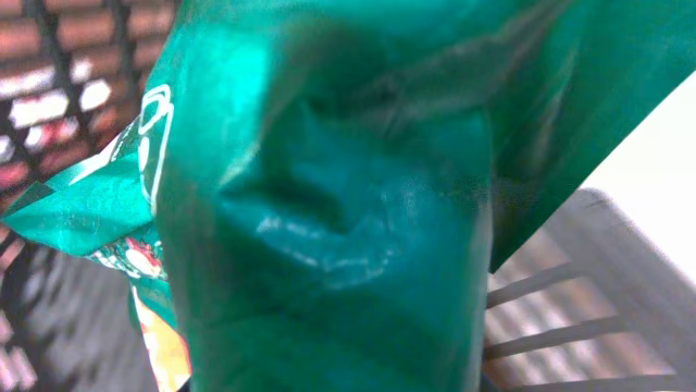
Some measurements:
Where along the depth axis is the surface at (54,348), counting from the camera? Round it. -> 10 in
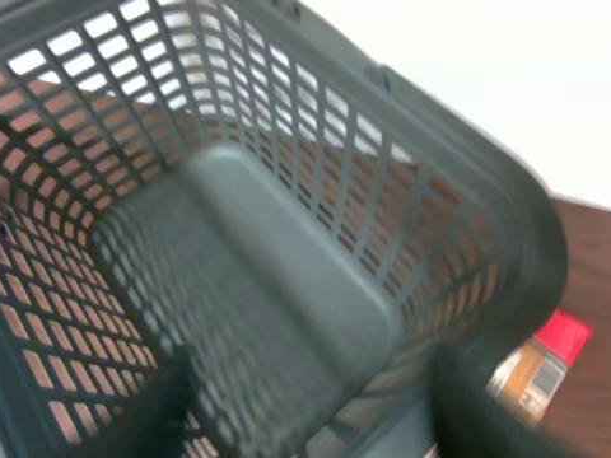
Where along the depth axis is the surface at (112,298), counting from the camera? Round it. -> 18 in
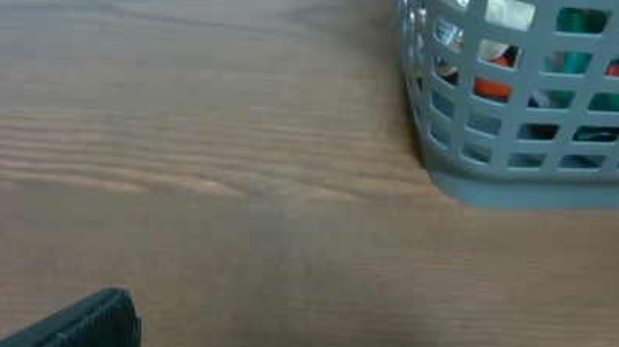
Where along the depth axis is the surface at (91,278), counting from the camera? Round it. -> 11 in
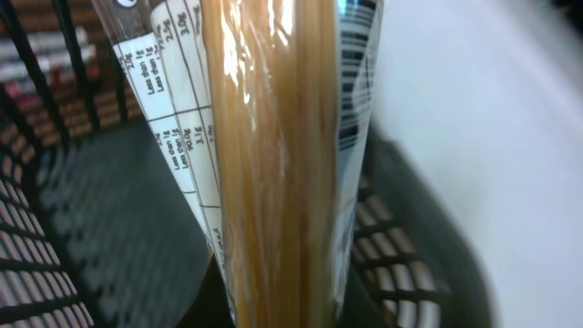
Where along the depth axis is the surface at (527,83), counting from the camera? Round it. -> 17 in
